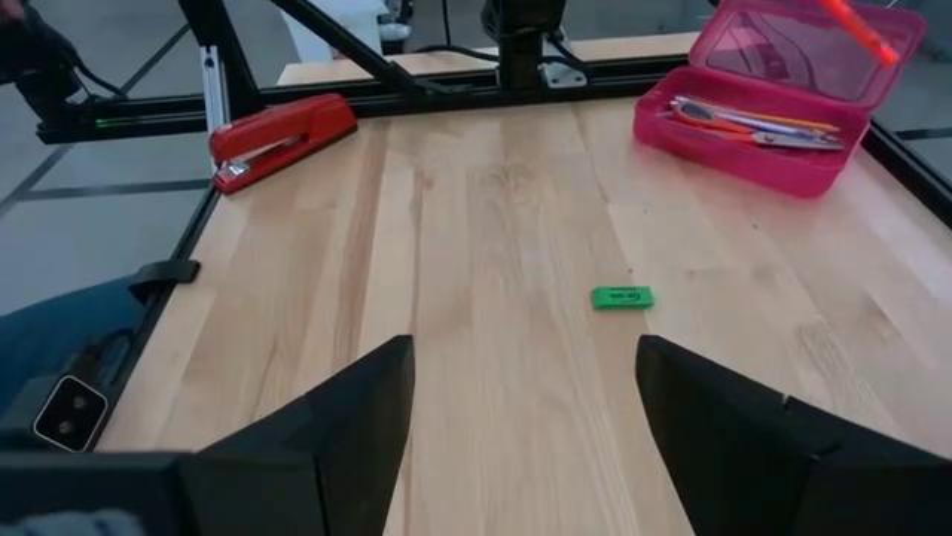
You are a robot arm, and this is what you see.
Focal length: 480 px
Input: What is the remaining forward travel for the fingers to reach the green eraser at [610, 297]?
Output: 27.2 centimetres
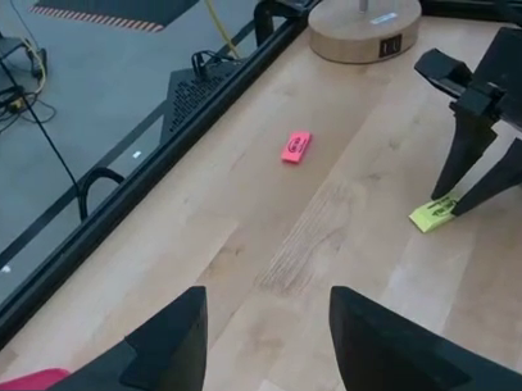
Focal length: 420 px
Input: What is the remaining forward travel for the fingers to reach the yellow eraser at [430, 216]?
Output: 23.7 centimetres
